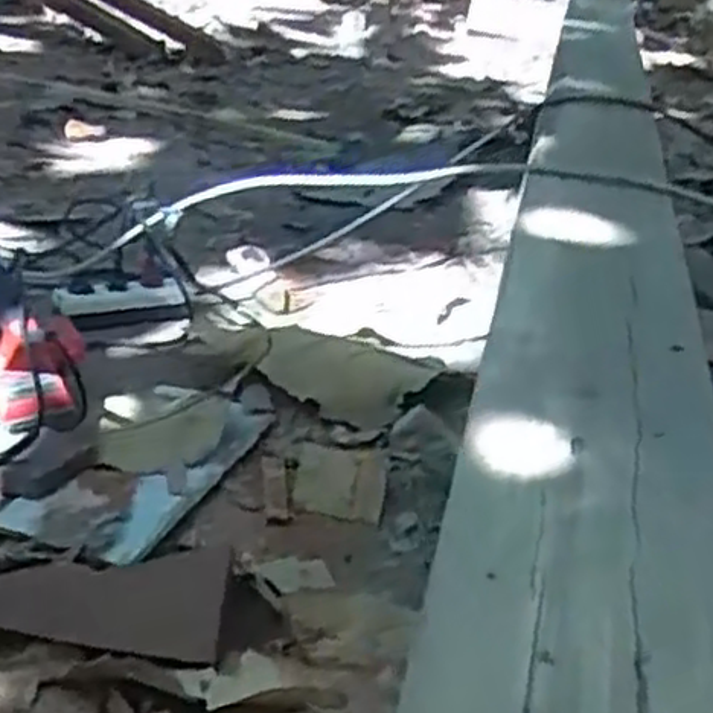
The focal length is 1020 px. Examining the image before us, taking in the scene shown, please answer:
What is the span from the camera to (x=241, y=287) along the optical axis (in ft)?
4.747

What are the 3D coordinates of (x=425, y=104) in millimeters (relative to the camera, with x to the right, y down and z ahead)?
(171, -626, 2536)

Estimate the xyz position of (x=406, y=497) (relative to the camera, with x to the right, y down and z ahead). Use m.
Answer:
(0.052, 0.148, 1.078)

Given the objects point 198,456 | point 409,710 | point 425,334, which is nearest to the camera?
point 409,710

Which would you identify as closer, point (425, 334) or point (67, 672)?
point (67, 672)

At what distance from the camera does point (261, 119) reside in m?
2.353

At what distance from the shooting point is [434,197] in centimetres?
185.7

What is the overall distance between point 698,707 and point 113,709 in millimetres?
453

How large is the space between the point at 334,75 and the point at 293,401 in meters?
1.827

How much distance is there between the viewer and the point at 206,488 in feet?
3.330

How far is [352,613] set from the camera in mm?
862

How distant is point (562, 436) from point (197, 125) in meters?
1.577

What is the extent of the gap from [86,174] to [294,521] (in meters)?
1.080

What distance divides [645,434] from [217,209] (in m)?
1.153

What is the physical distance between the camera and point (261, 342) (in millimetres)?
1161

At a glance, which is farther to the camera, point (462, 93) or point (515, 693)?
point (462, 93)

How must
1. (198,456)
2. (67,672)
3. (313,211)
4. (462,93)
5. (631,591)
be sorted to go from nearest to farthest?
(631,591) < (67,672) < (198,456) < (313,211) < (462,93)

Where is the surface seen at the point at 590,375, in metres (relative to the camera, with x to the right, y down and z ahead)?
(0.170, 0.014, 0.755)

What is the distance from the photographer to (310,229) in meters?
1.766

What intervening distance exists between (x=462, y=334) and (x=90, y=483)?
627mm

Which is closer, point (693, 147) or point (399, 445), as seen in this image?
point (399, 445)

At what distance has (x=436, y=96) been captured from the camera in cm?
257.7

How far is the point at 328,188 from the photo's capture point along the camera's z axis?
5.751 ft
